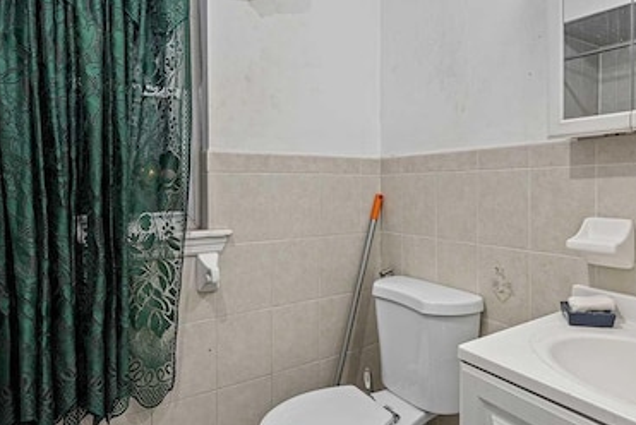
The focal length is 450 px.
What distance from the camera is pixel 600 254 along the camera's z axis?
1030mm

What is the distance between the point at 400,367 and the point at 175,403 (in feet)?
2.43

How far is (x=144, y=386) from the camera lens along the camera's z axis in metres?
1.46

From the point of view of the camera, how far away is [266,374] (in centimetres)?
172

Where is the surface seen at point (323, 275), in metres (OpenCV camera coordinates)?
(0.04, 0.25, 1.81)

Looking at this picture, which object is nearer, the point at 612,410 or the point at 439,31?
the point at 612,410

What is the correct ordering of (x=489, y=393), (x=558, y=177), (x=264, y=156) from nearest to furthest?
(x=489, y=393)
(x=558, y=177)
(x=264, y=156)

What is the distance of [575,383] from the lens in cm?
77

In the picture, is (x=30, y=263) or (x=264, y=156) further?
(x=264, y=156)

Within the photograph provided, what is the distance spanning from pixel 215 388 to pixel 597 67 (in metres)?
1.55

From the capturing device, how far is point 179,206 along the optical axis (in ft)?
4.73

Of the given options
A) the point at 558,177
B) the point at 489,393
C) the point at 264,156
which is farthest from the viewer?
the point at 264,156

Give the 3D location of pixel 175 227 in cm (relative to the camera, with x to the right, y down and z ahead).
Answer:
(-41, 4, 144)

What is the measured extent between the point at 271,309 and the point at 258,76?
858mm

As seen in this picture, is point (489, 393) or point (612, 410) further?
point (489, 393)

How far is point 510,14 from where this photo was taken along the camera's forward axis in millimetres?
1309

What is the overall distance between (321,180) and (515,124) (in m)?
0.78

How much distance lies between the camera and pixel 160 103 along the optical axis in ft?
4.60

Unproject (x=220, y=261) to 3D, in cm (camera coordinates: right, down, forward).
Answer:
(-32, 16, 161)

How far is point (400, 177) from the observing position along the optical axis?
1.81 meters

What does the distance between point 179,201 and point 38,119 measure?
401 millimetres

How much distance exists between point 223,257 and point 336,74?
848 millimetres

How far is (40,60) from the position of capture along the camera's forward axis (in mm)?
1258
